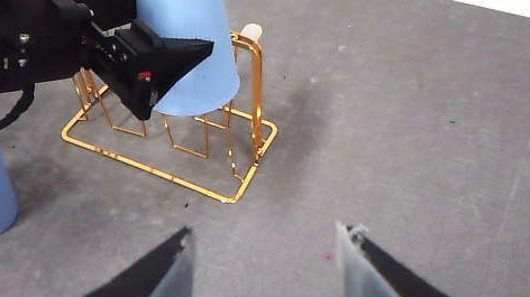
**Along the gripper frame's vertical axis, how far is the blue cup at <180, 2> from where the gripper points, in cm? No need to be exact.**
4 up

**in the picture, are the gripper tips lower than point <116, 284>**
no

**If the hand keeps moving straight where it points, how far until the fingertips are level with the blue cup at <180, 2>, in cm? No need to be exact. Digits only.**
25

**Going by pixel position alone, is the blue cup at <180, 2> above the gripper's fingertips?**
yes

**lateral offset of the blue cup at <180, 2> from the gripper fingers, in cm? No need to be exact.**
6 left

